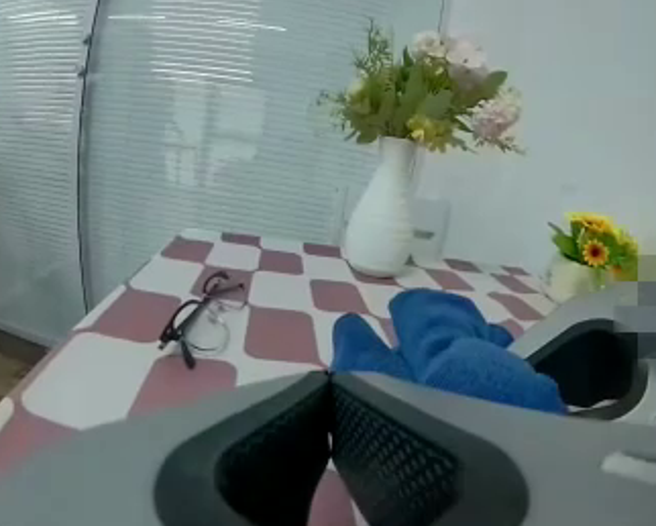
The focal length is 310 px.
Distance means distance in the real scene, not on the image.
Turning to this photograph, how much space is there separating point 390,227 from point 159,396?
341 millimetres

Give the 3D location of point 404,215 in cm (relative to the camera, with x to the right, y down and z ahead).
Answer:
(10.9, -6.7, 42.7)

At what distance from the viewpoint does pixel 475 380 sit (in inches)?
4.77

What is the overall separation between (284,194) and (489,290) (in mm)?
652

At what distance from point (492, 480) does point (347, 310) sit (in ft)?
0.977

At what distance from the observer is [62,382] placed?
6.52 inches

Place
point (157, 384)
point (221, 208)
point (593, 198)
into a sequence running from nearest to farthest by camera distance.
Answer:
1. point (157, 384)
2. point (593, 198)
3. point (221, 208)

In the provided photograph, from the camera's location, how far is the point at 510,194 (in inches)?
31.79

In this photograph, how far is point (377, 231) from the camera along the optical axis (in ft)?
1.401

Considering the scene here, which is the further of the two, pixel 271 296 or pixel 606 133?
pixel 606 133

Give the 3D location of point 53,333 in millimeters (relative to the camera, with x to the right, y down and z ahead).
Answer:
(-1113, 320, 1012)

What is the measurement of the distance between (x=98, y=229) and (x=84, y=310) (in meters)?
0.334

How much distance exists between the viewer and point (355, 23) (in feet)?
2.421

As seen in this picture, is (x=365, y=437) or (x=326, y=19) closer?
(x=365, y=437)

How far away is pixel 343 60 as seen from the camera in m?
0.778

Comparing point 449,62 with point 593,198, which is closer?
point 449,62

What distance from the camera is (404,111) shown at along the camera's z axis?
0.356 meters

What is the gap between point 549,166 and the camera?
0.662 meters

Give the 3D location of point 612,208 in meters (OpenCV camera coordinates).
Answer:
(0.573, -0.092, 0.482)

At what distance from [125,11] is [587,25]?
1.307 m

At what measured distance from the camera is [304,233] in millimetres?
966

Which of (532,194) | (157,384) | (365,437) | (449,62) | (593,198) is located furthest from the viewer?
(532,194)

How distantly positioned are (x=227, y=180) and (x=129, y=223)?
14.62 inches
